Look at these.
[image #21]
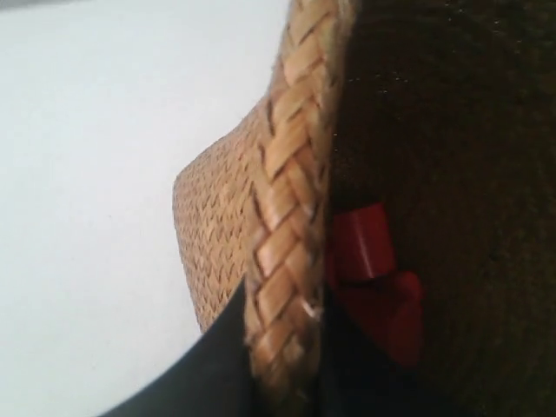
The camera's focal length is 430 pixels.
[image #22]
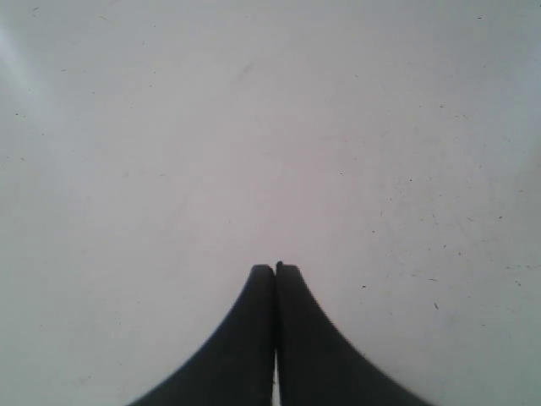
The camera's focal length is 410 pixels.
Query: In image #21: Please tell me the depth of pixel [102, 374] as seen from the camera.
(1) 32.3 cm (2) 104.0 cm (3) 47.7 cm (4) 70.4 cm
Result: 1
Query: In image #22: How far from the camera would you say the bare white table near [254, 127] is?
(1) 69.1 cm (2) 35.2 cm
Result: 2
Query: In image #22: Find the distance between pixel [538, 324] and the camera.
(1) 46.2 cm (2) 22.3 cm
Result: 2
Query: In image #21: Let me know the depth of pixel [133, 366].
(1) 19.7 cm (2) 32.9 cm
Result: 2
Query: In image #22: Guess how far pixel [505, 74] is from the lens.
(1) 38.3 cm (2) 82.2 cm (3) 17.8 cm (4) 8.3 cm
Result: 1
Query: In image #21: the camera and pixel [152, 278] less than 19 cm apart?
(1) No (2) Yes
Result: 1
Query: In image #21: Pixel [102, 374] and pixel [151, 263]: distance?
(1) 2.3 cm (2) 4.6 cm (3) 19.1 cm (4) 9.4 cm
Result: 4
